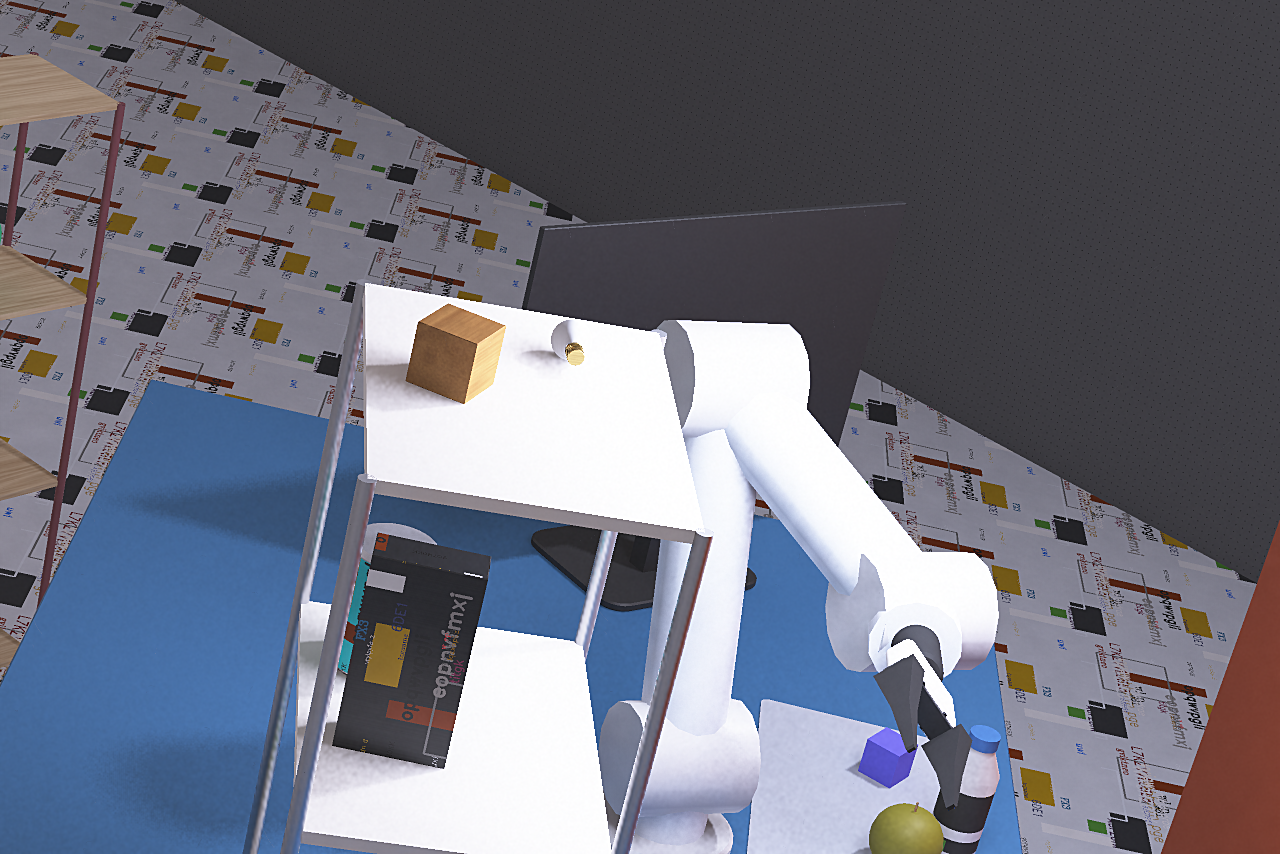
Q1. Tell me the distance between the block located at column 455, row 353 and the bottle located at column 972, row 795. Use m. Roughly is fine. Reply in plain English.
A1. They're about 0.9m apart.

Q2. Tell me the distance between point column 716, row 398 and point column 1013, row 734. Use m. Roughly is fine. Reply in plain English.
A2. They're about 2.2m apart.

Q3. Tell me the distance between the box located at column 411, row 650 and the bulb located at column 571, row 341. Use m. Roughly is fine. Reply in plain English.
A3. They're about 0.3m apart.

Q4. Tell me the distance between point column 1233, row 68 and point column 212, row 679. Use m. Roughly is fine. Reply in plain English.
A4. They're about 2.9m apart.

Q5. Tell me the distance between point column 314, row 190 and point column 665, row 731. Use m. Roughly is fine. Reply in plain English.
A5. They're about 3.5m apart.

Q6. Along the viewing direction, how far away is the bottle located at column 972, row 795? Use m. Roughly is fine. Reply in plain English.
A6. The camera is 2.8m from the bottle located at column 972, row 795.

